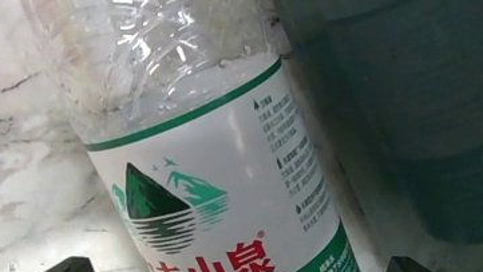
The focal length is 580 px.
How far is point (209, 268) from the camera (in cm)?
15.8
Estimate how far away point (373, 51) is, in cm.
17.0
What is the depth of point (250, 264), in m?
0.158
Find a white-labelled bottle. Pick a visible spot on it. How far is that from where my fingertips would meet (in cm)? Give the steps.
Where the fingertips would meet: pixel (235, 268), depth: about 14.9 cm
White-labelled bottle: pixel (142, 6), depth: about 13.9 cm
Forward = object depth - fingertip depth = 13.9 - 14.9 = -1.0 cm
Right of the fingertips: about -2.2 cm
Down from the fingertips: about -6.4 cm
Distance = sqrt(forward^2 + right^2 + down^2) = sqrt((-1.0)^2 + (-2.2)^2 + (-6.4)^2) = 6.8 cm
